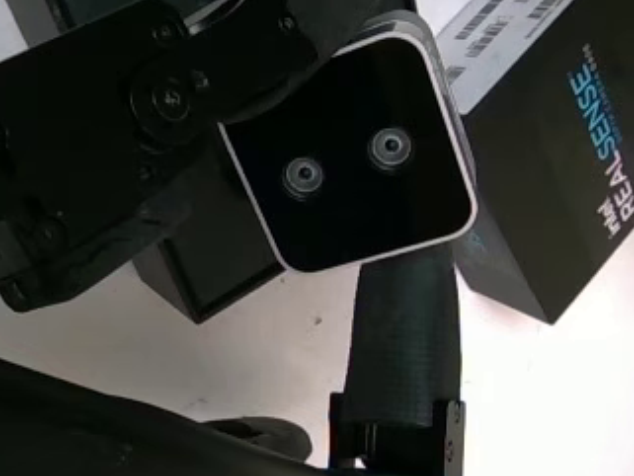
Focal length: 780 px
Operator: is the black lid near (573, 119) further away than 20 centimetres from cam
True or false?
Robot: true
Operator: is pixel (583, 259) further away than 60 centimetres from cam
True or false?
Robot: false
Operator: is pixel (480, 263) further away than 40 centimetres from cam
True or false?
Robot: false
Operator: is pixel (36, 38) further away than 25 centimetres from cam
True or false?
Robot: false
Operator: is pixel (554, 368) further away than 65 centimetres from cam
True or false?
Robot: false
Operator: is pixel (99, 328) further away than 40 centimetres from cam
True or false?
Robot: false
